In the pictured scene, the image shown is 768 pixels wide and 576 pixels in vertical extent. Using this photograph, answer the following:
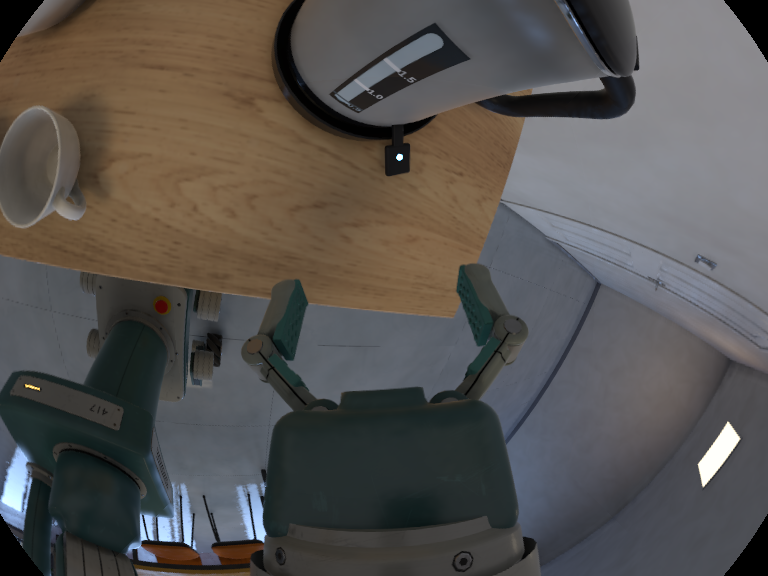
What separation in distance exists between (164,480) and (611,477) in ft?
17.00

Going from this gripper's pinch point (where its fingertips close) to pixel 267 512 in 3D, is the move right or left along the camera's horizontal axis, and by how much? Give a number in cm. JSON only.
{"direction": "left", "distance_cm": 2.3}

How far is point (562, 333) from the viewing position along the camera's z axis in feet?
10.40

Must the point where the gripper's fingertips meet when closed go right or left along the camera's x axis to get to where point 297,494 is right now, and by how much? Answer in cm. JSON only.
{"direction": "left", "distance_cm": 1.6}

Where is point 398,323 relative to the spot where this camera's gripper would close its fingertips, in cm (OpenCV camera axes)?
(8.2, 19.9, 135.7)

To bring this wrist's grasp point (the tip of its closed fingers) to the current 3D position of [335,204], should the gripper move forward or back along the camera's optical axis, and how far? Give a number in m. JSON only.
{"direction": "forward", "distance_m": 0.124}

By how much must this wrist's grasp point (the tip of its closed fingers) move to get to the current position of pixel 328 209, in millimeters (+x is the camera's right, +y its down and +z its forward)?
(-51, -72, 123)

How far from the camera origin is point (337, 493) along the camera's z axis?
42 mm

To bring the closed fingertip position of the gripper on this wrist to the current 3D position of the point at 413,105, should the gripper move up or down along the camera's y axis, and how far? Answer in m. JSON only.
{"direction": "up", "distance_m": 0.115}

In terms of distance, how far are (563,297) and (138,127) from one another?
134.62 inches

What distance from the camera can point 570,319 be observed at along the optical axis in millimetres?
3143

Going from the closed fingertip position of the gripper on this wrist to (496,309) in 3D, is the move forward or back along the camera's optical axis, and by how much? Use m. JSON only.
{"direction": "back", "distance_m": 0.028}

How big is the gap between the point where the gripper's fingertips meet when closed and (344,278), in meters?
0.17

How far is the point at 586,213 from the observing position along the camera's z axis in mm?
843

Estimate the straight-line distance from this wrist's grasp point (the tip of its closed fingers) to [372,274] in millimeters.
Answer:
178

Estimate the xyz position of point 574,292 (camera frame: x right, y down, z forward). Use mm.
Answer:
(2422, 57, 2819)

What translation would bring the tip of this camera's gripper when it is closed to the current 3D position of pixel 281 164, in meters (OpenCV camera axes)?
(-0.087, -0.105, 0.085)

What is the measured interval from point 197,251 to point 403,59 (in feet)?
0.71

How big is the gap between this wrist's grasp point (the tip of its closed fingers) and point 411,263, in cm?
20.2

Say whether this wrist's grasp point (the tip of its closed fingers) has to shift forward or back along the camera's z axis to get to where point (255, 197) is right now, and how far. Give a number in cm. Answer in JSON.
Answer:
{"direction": "forward", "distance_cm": 8.5}
